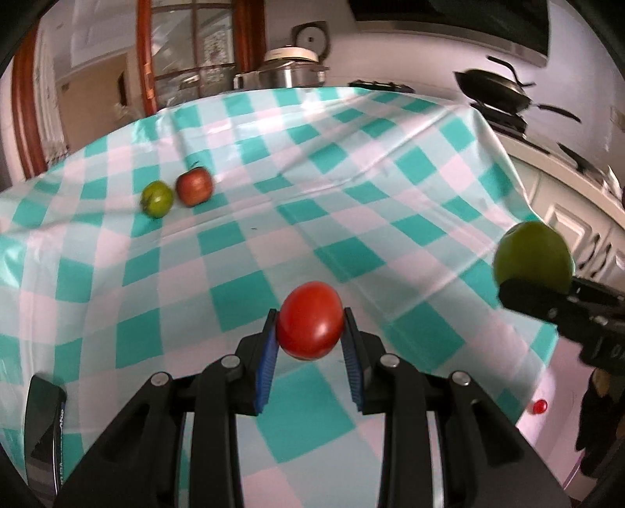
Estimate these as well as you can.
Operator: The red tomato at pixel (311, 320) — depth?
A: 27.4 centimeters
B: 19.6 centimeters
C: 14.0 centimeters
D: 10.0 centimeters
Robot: D
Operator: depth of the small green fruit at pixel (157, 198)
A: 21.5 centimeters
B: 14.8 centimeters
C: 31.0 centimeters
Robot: C
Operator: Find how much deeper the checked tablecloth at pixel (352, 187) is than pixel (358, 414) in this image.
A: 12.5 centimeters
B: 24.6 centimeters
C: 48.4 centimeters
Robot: B
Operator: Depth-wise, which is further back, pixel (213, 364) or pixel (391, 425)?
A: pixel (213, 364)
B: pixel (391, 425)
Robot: A
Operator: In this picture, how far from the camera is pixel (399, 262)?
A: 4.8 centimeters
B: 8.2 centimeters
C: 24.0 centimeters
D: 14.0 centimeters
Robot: C
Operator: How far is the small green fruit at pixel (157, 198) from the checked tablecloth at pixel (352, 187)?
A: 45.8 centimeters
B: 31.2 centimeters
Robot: B
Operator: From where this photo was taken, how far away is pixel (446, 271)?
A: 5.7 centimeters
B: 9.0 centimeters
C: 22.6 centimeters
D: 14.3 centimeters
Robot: C
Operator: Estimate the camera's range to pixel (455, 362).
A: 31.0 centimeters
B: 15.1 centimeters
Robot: B
